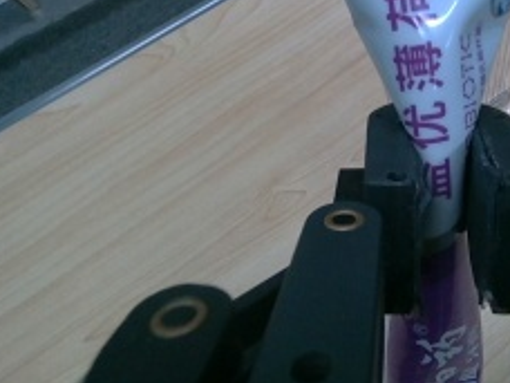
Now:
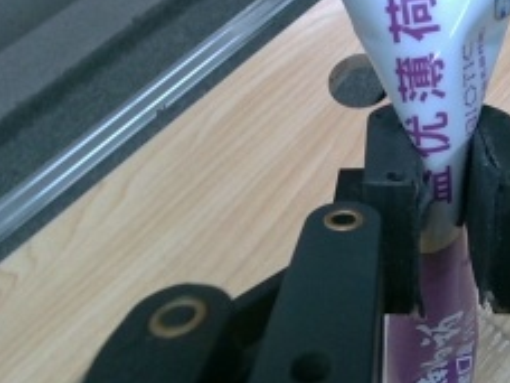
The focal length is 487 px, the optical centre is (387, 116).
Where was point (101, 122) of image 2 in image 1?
[183, 14]
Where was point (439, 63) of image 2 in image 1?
moved
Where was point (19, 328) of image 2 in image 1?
[177, 82]
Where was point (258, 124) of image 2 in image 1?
out of view
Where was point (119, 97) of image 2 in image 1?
out of view
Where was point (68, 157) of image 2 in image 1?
[150, 41]
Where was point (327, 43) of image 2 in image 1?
out of view
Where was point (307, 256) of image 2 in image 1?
on the gripper
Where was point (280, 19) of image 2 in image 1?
out of view
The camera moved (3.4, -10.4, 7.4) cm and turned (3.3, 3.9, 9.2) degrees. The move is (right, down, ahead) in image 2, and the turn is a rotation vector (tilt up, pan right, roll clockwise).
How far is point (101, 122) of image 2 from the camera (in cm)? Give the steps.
Same point in image 1: (183, 14)
Lens distortion: small
With the camera's turn undone = (183, 14) rotated by (-3.3, -3.9, -9.2) degrees = (133, 77)
Disparity in y = 77 − 122 = -45 px
Pixels from centre = 77 − 116 = -39 px
Depth = (focal length × move down − pixels from centre × move ahead) ÷ disparity = (487 × (-10.4) − (-39) × 7.4) ÷ (-45) = (-5064.8 − (-288.6)) ÷ (-45) = -4776.2 ÷ (-45) = 106.1 cm
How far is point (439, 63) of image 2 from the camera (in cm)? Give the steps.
Same point in image 1: it moved, so can't triangulate
Estimated depth ≈ 8.2 cm
